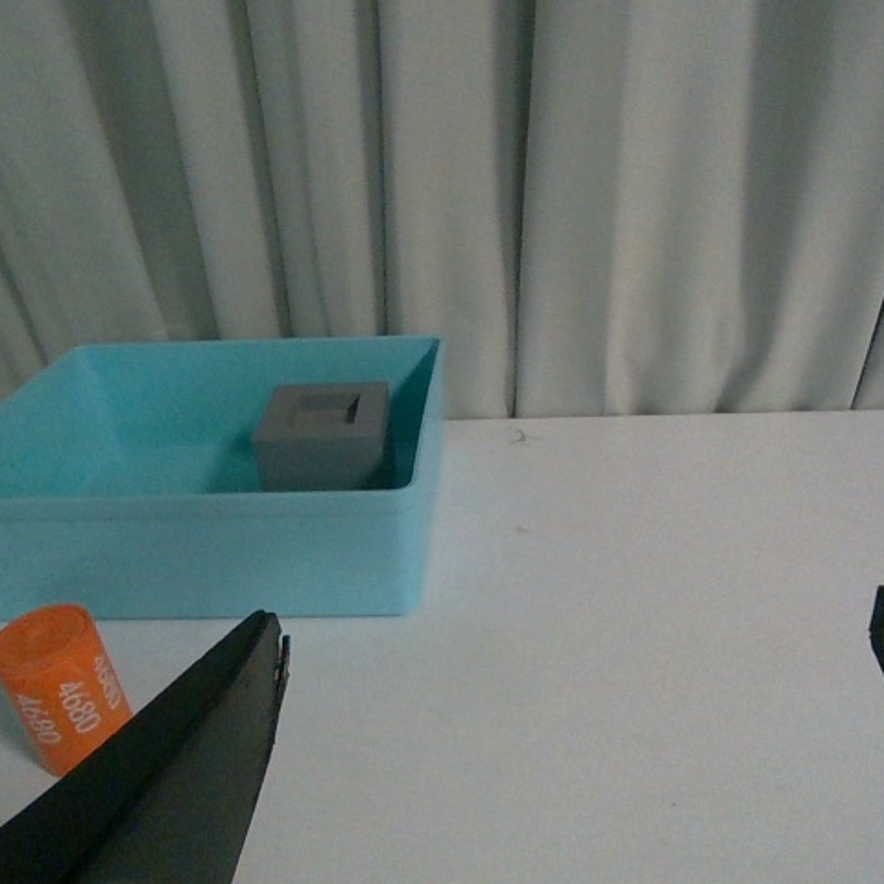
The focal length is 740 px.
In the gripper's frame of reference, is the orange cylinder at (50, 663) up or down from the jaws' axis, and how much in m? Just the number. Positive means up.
-0.187
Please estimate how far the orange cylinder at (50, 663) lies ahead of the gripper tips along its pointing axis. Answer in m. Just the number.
0.169
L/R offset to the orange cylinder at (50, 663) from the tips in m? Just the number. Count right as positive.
-0.213
